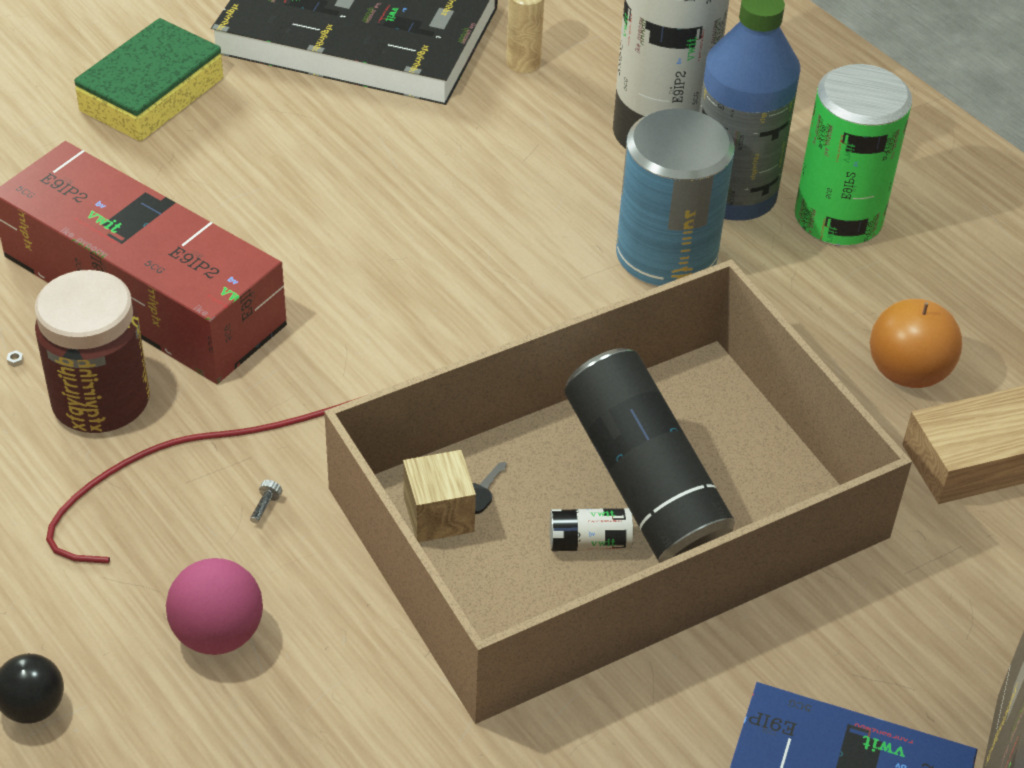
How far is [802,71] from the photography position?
1.542 meters

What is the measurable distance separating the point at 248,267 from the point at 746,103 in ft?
1.199

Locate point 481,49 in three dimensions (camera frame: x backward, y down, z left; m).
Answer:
(-1.547, -0.271, 0.025)

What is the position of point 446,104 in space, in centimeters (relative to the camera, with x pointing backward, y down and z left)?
(-149.7, -21.9, 5.1)

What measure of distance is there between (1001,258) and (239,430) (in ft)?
1.870

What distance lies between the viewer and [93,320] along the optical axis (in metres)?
1.192

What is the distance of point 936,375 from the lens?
4.192 ft

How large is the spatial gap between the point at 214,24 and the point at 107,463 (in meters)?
0.439

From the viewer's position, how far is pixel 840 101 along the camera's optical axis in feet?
4.339

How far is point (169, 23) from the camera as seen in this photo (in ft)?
4.937

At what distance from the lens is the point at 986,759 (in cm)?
109.3

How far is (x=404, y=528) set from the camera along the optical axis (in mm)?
1114

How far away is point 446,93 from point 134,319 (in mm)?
385

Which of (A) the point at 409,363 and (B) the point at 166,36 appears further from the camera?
(B) the point at 166,36

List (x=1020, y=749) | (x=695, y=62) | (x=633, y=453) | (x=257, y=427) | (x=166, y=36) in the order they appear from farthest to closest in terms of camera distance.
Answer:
(x=166, y=36), (x=695, y=62), (x=257, y=427), (x=633, y=453), (x=1020, y=749)

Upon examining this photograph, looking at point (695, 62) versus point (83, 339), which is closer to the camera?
point (83, 339)

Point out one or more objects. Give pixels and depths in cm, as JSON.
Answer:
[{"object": "can", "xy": [647, 454], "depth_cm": 116.5}, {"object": "bolt", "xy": [267, 494], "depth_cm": 121.1}]

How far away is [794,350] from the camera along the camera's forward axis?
1.235 meters
